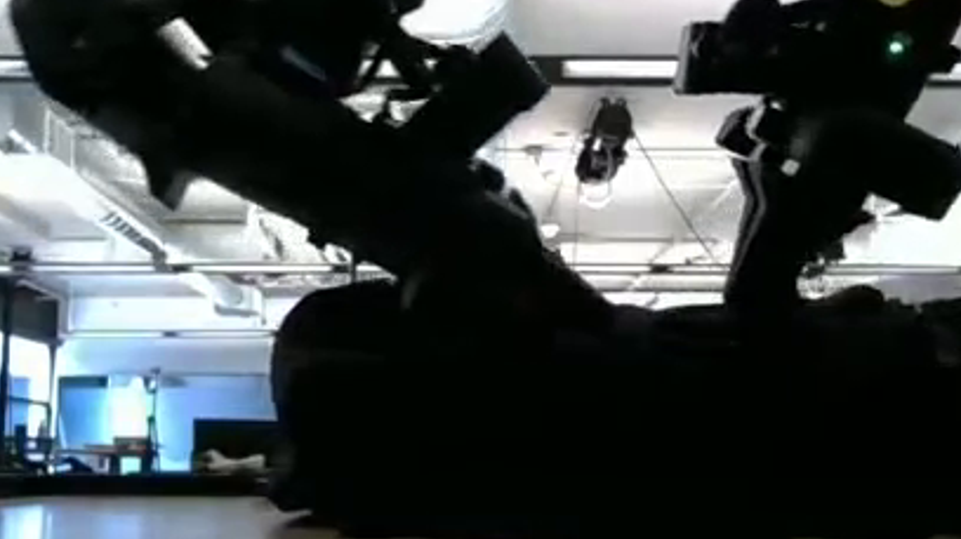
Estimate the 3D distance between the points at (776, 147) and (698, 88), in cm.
6.4
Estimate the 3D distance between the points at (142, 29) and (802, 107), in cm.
28.6
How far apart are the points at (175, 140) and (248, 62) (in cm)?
4.3
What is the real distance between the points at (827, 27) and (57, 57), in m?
0.325
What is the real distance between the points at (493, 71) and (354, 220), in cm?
8.2
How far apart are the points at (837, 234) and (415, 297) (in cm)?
22.3
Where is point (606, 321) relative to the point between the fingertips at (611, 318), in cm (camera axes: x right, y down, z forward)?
-0.4, 0.2, -0.9
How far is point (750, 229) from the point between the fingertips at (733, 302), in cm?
3.9
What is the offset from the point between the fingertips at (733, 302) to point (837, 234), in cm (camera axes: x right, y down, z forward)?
3.7, -2.9, -3.7
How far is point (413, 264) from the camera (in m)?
0.334
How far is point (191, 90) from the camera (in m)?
0.306
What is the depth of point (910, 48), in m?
0.335
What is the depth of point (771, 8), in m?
0.324
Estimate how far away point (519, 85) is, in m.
0.310
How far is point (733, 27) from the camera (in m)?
0.327
